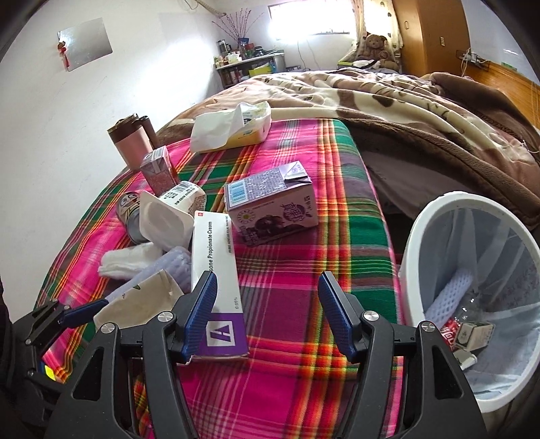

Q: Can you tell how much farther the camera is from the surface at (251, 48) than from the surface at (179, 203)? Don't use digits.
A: one hundred sixty-nine centimetres
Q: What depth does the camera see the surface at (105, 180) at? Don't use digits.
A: one hundred six centimetres
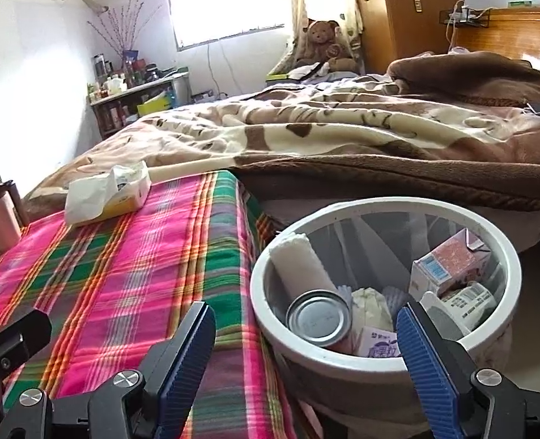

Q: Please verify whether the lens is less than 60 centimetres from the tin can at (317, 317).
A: yes
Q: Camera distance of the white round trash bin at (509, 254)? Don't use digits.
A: twenty-five centimetres
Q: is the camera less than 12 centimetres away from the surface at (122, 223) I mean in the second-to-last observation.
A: no
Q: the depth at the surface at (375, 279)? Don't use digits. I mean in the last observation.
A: forty-one centimetres
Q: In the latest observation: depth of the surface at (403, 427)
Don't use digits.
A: twenty-three centimetres
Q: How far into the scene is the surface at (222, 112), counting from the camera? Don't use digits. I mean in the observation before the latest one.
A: thirty-four centimetres
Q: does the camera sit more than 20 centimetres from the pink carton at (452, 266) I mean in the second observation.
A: yes
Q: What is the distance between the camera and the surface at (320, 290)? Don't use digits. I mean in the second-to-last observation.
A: eleven centimetres
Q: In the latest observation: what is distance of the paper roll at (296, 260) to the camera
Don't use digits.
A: thirty-three centimetres
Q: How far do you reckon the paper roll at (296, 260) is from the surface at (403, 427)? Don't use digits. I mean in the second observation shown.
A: eighteen centimetres
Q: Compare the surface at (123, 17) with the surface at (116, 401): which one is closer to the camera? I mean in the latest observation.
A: the surface at (116, 401)
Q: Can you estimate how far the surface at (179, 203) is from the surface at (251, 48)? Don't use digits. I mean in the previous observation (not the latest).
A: two hundred seventy-three centimetres
